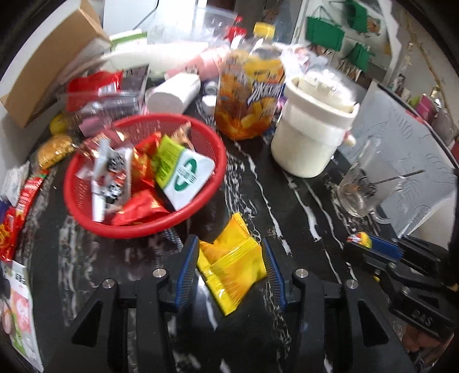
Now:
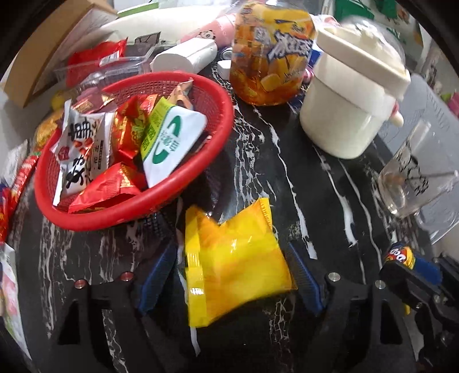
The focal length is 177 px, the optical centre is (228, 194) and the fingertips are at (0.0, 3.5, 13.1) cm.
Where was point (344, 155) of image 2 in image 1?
[307, 175]
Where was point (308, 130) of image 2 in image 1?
[277, 158]
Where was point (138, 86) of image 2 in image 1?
[144, 124]
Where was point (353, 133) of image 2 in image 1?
[312, 160]
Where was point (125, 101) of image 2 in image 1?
[139, 138]
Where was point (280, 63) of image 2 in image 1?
[256, 106]
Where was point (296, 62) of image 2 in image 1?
[268, 103]
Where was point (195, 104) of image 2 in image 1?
[195, 144]
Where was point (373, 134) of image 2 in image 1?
[328, 158]
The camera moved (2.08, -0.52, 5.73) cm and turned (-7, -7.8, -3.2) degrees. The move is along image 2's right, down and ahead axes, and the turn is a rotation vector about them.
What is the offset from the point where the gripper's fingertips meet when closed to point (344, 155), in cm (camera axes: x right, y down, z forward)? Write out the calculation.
In image 1: (307, 175)
Lens distortion: too large to triangulate
Depth by eye ≈ 16.9 cm
Right of the camera ≈ 13.5 cm
Down from the camera ≈ -4.5 cm
From the fingertips = (right, down, depth) - fingertips = (13.5, -4.5, 16.9) - (0.0, 3.5, 13.1) = (13.5, -8.0, 3.8) cm
Would the fingertips close on that exact spot? no
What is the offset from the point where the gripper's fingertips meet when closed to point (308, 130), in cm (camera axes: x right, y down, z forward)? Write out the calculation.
In image 1: (277, 158)
Lens distortion: too large to triangulate
Depth by eye ≈ 17.6 cm
Right of the camera ≈ 9.0 cm
Down from the camera ≈ -7.2 cm
From the fingertips = (right, down, depth) - fingertips = (9.0, -7.2, 17.6) - (0.0, 3.5, 13.1) = (9.0, -10.7, 4.5) cm
Would the fingertips close on that exact spot? no
